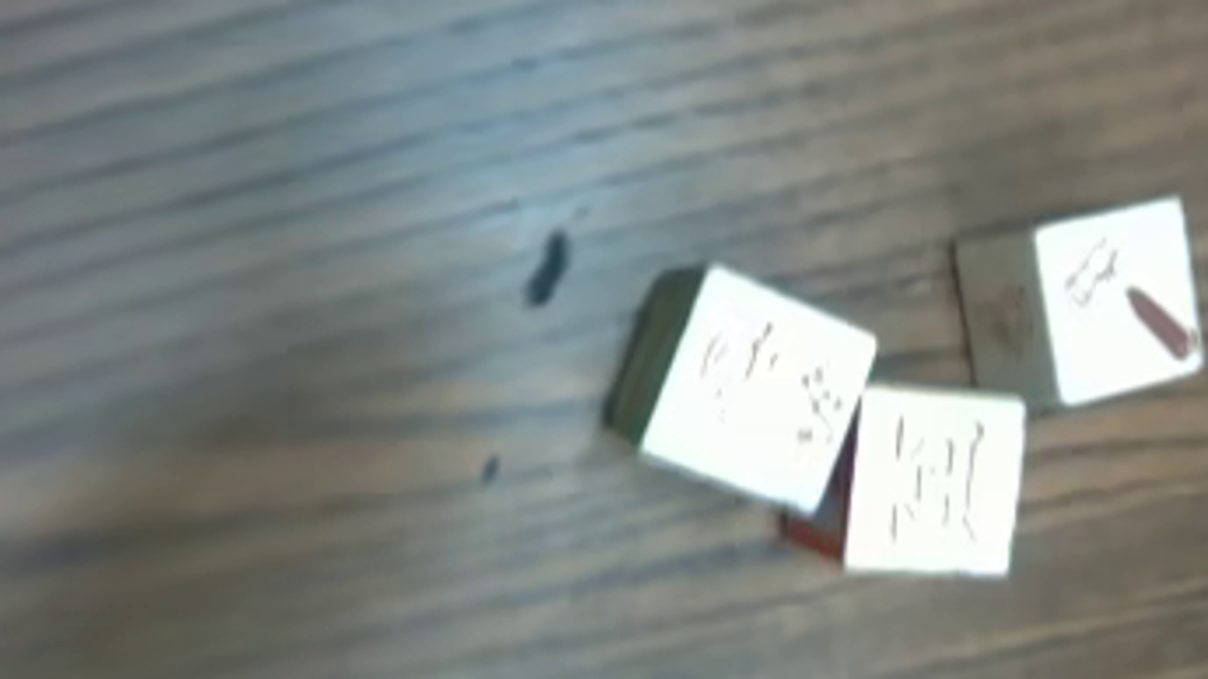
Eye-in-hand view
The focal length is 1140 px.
Does the block seen at column 1080, row 309 have a width larger than 0.6 inches? True or false?
Answer: true
How far from the camera would you say the block seen at column 1080, row 309 is? Use inches. Round it.
Answer: 7 inches
